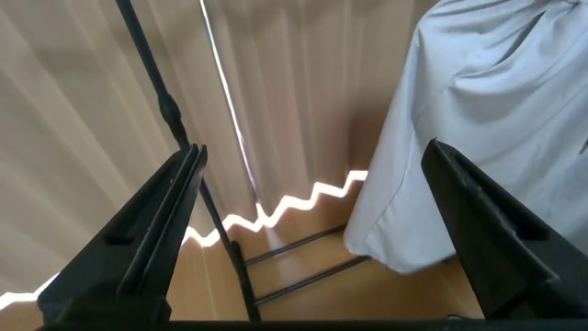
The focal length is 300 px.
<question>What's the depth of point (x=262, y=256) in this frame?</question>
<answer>Roughly 121.3 cm.</answer>
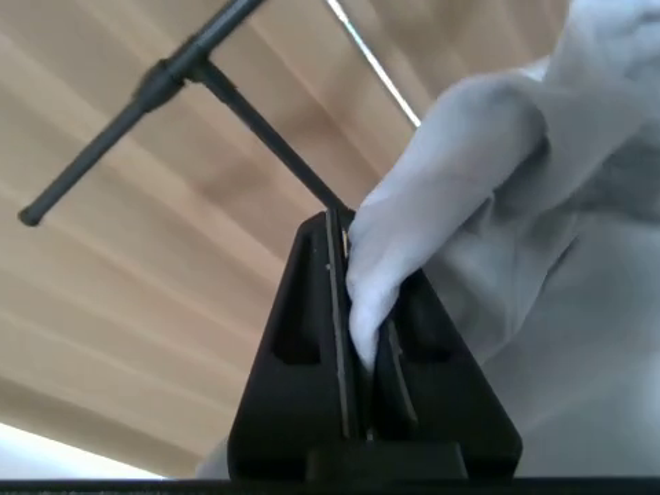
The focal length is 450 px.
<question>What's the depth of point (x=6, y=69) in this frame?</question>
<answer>Roughly 66.8 cm.</answer>
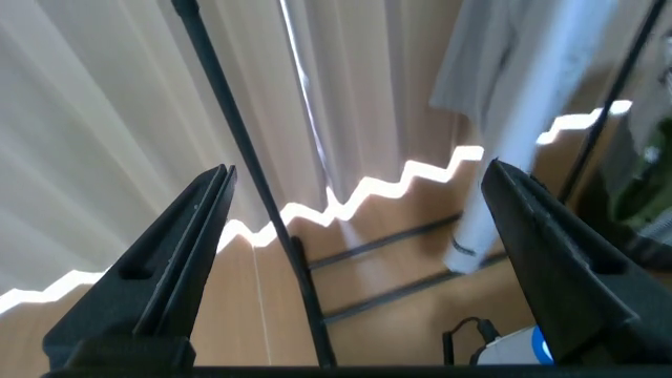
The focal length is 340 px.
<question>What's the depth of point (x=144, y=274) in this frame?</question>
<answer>Roughly 10.3 cm.</answer>
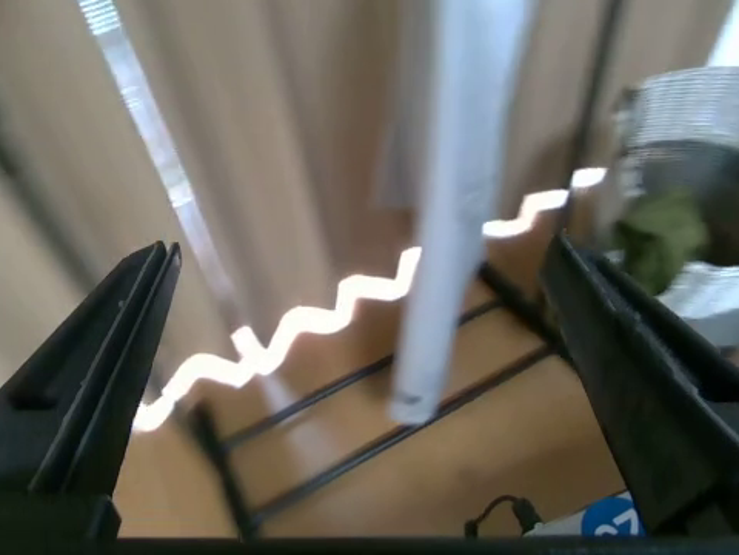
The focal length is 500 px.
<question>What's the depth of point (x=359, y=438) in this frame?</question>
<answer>Roughly 101.1 cm.</answer>
